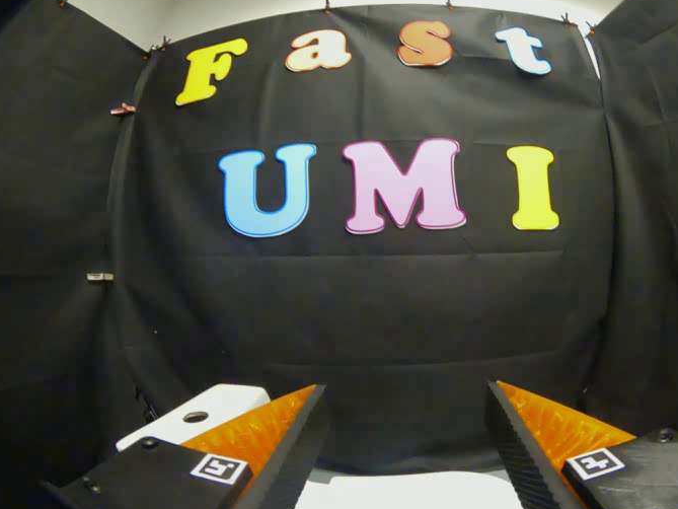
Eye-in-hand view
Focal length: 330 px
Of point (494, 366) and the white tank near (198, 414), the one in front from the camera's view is the white tank near (198, 414).
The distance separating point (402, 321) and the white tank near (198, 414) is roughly 62 cm.
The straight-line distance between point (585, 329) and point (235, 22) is 200 cm.
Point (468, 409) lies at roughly 89 cm from the camera.
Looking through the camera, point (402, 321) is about 90 cm away.
